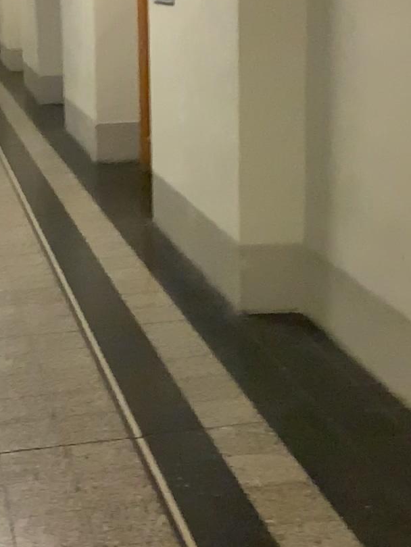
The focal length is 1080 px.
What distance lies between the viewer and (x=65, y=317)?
435cm

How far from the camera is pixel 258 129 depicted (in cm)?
424

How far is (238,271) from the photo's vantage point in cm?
454

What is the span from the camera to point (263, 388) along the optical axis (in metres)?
3.71

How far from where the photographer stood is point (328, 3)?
4.09 meters

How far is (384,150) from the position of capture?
3606mm

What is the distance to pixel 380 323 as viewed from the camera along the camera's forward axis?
3.76 m

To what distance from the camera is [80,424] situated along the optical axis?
11.3 ft
